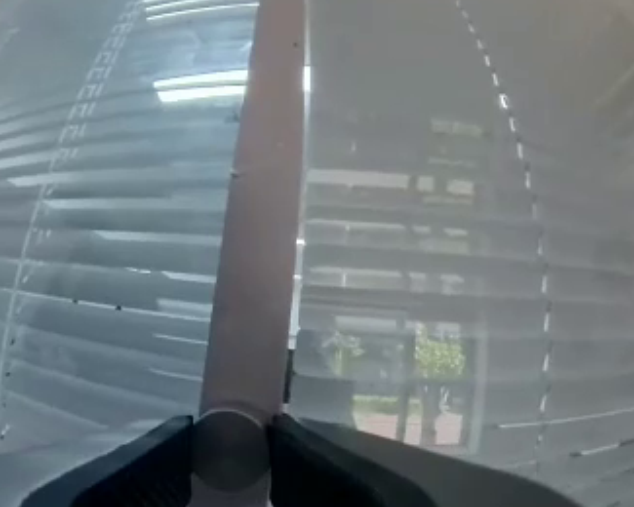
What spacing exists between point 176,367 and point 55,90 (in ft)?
0.895

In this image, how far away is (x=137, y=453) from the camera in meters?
0.058

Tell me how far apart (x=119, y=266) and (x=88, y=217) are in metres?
0.045

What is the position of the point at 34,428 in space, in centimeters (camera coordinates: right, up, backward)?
(-16.4, -10.8, -10.7)

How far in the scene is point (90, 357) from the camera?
0.126 m

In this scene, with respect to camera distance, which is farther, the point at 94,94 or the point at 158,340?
the point at 94,94

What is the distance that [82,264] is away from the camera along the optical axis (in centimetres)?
14.1

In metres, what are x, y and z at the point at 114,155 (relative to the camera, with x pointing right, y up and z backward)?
(-0.134, 0.072, -0.167)

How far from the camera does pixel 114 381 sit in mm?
125

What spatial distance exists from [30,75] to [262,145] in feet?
1.013

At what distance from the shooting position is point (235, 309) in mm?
106

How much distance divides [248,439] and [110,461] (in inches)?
1.94

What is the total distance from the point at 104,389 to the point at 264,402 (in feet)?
0.326

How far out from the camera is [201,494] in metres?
0.084

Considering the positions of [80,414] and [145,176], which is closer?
[80,414]

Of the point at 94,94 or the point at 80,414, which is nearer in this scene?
the point at 80,414

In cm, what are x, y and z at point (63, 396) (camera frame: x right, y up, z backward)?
(-14.0, -8.3, -11.6)

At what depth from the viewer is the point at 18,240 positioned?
142 mm

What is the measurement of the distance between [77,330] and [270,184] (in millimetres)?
137

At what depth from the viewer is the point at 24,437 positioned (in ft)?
0.341

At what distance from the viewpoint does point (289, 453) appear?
8.1 cm
